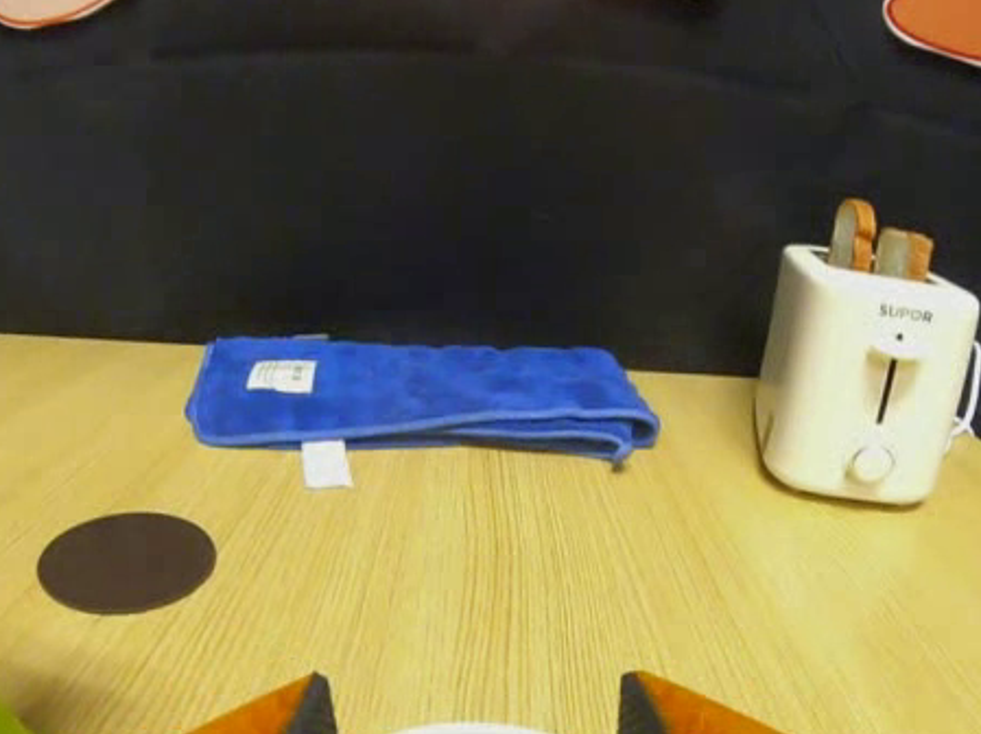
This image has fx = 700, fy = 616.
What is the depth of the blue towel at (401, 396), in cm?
59.1
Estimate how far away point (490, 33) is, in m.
0.58
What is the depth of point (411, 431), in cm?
53.2
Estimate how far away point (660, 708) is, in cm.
12.2
